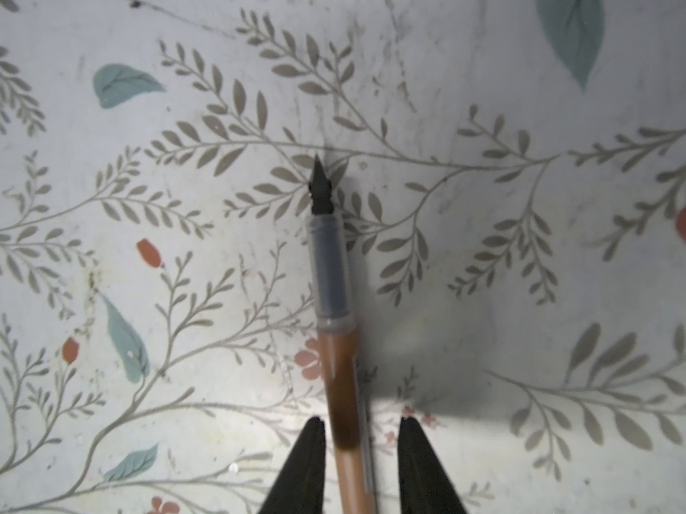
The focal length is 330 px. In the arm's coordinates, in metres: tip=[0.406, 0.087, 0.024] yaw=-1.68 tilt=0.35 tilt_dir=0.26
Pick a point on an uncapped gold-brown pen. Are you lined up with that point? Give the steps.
Uncapped gold-brown pen: at (338, 369)
Where the gripper would land: (372, 417)
Error right in the picture ≈ -0.010 m
Error up in the picture ≈ 0.017 m
Picture right, in the arm's axes = (cos(yaw), sin(yaw)) = (cos(-1.68), sin(-1.68)) = (-0.109, -0.994)
Picture up, in the arm's axes = (-sin(yaw), cos(yaw)) = (0.994, -0.109)
Move = error right × picture right + error up × picture up = -0.010 × (-0.109, -0.994) + 0.017 × (0.994, -0.109) = (0.018, 0.008) m
New position = tip + move = (0.406, 0.087) + (0.018, 0.008) = (0.424, 0.095) m
Distance to move = √(0.018² + 0.008²) = 0.01970 m
Lined up (within 0.02 m)? 0.01970 < 0.02, so yes
